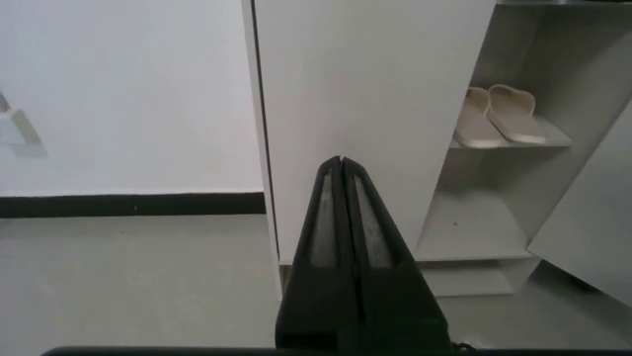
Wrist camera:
nearer of the point at (118, 118) and the point at (54, 29) = point at (54, 29)
Euclidean distance the point at (37, 81) to the point at (118, 118) (cm) = 15.9
the point at (214, 105) distance from the point at (54, 29) (cm) = 31.3
the point at (214, 105) depth (from camera) (cm) = 70.8
the point at (244, 81) depth estimate (cm) = 67.2
camera-to-point at (37, 81) distance (cm) = 66.9
